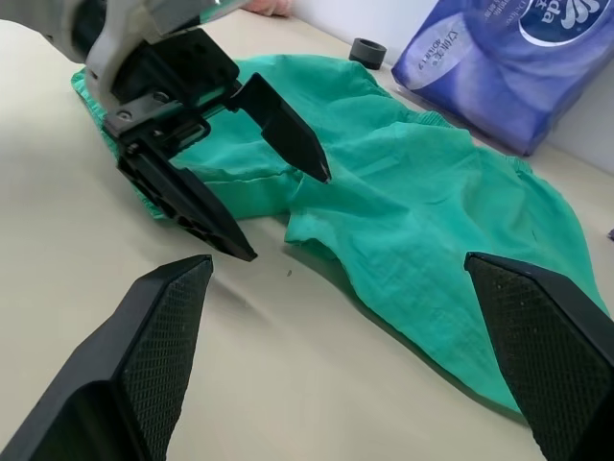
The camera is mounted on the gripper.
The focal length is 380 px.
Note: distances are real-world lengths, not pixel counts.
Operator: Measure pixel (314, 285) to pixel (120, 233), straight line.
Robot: ~10.5 centimeters.
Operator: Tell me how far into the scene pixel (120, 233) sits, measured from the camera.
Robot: ~19.3 centimeters.
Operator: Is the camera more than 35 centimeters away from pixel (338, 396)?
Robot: No.
